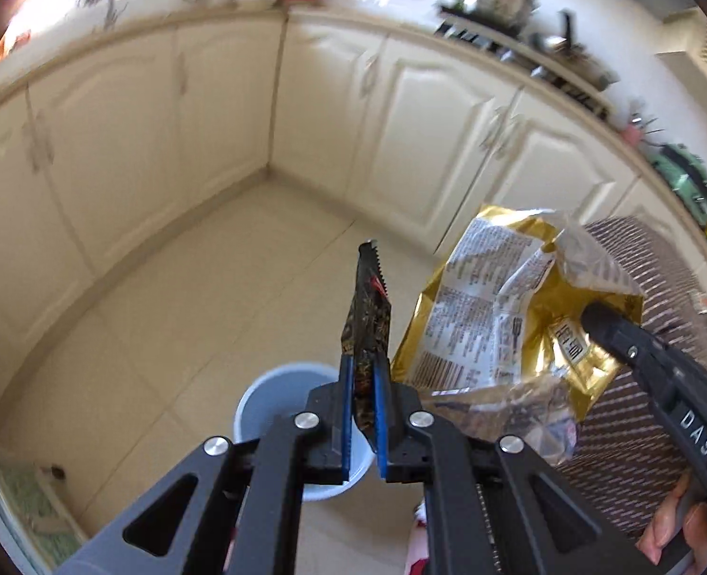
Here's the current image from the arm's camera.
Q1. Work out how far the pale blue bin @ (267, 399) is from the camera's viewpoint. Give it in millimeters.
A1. The image puts the pale blue bin @ (267, 399) at a depth of 524 mm.

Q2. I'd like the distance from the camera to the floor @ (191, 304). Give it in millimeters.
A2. In this image, the depth of the floor @ (191, 304) is roughly 792 mm.

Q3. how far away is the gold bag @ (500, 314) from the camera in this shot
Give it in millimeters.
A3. The image puts the gold bag @ (500, 314) at a depth of 130 mm.

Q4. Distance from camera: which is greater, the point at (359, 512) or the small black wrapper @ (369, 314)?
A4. Between the small black wrapper @ (369, 314) and the point at (359, 512), the one that lies farther from the camera is the point at (359, 512).

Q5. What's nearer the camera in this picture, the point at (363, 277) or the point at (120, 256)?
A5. Of the point at (363, 277) and the point at (120, 256), nearest the camera position is the point at (363, 277).

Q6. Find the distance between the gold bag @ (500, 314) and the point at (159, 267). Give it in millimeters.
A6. A straight line from the gold bag @ (500, 314) to the point at (159, 267) would be 1024 mm long.

